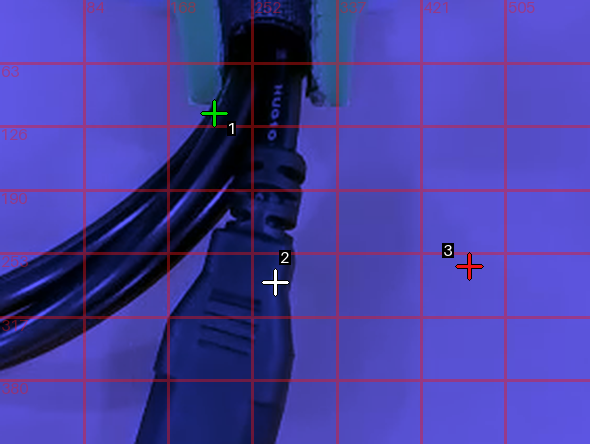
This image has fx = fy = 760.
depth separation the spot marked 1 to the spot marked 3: 36 mm
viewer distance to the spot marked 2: 119 mm
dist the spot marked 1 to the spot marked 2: 33 mm
